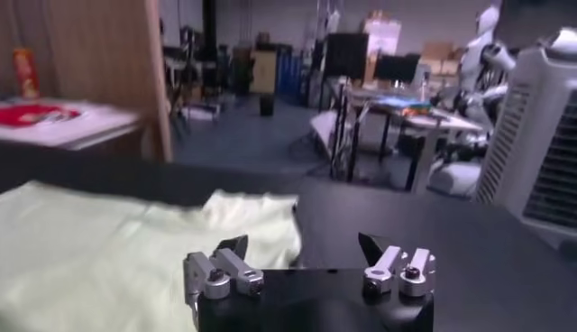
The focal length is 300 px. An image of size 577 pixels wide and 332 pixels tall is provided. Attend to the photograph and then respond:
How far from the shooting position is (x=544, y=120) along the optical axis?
0.91 metres

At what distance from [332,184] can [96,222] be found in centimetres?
45.2

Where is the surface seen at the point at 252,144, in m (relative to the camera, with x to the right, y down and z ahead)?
(-0.462, -0.324, 3.670)

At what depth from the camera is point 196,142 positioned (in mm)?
3564

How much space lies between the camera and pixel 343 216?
1.785 feet

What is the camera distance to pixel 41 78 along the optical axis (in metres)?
1.48

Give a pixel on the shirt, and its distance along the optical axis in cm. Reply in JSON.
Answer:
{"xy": [108, 244], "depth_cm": 41.5}

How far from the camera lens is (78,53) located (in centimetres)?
142.6

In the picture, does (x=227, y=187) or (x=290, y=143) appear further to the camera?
(x=290, y=143)

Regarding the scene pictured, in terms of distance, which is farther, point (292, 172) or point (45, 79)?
point (292, 172)

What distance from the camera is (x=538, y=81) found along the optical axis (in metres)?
0.94

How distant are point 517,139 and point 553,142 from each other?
0.348ft

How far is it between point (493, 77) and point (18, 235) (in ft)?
9.58

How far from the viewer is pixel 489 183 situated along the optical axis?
1.20 metres

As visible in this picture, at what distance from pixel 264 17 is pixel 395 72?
4.56 metres

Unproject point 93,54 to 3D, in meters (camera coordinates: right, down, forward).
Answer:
(-0.961, -0.567, 1.433)

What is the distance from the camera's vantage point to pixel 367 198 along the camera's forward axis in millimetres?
618

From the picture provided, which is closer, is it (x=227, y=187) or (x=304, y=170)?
(x=227, y=187)
